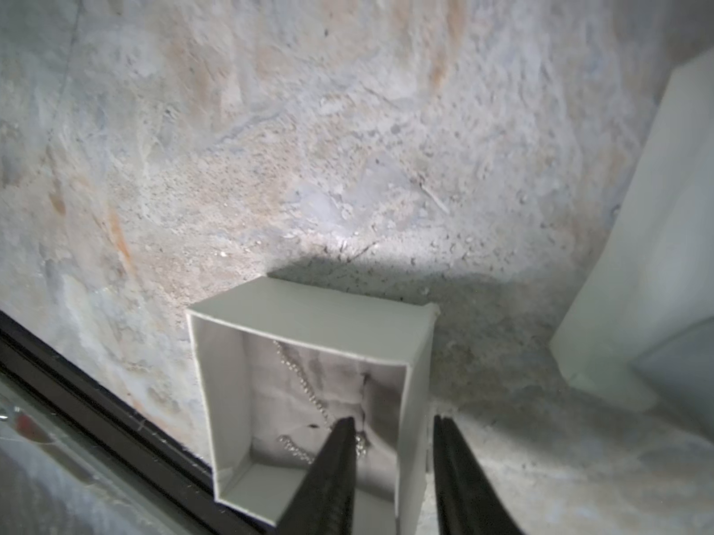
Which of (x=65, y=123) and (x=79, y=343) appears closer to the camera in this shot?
(x=65, y=123)

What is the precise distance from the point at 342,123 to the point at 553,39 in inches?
2.40

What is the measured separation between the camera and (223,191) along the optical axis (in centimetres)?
12.4

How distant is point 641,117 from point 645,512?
0.370ft

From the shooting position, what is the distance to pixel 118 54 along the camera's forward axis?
0.129 metres

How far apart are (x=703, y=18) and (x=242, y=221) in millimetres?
142

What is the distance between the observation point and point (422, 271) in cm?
9.8

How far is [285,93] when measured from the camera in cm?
10.3

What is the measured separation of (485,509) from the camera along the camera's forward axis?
0.191 feet

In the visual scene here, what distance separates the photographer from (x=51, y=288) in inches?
7.53

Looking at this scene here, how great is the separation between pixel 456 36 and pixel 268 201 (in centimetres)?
7.9

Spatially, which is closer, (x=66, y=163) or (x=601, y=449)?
(x=601, y=449)

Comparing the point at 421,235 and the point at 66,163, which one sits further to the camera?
the point at 66,163

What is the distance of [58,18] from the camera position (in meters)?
0.137

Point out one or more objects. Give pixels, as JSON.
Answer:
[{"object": "necklace", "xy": [309, 388]}, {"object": "open jewelry box", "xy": [314, 319]}]

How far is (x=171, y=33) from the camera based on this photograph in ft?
0.381

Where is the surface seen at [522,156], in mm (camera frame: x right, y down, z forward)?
(46, -29, 79)

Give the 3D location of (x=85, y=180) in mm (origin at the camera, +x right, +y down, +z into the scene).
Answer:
(-127, -38, 156)
